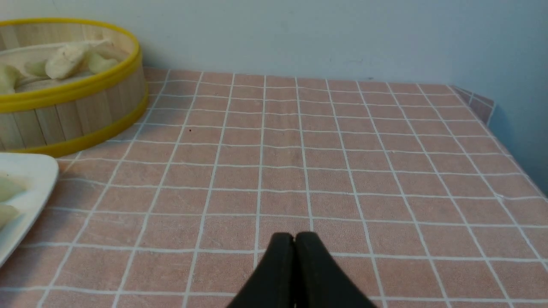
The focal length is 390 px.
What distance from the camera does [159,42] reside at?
1.921ft

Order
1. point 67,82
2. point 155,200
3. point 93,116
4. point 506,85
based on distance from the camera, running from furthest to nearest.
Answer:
1. point 506,85
2. point 67,82
3. point 93,116
4. point 155,200

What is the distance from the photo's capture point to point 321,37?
1.886 feet

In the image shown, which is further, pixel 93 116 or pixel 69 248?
pixel 93 116

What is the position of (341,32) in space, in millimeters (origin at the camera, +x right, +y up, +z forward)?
(87, 189, 570)

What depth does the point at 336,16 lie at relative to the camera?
1.825ft

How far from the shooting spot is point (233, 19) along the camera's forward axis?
0.561 metres

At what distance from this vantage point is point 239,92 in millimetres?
556

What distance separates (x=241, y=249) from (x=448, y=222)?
0.619ft

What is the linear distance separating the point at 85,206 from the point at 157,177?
6.8cm

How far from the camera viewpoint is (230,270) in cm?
29.9

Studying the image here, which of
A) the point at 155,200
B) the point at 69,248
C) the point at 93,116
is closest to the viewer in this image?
the point at 69,248

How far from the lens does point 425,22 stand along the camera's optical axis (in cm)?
55.9

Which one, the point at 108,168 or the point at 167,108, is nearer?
the point at 108,168

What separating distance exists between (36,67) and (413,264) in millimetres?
498

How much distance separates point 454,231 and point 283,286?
305mm

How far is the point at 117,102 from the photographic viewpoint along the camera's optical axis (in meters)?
0.435

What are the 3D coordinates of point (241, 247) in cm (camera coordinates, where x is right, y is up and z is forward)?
(-3.4, -7.1, 31.7)

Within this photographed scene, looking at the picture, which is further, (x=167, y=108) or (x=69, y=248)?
(x=167, y=108)

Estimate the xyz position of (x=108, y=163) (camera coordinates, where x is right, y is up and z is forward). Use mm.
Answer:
(-179, -3, 400)

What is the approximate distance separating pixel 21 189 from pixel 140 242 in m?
0.127

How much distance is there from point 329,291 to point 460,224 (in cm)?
31.5

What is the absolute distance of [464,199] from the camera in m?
0.385
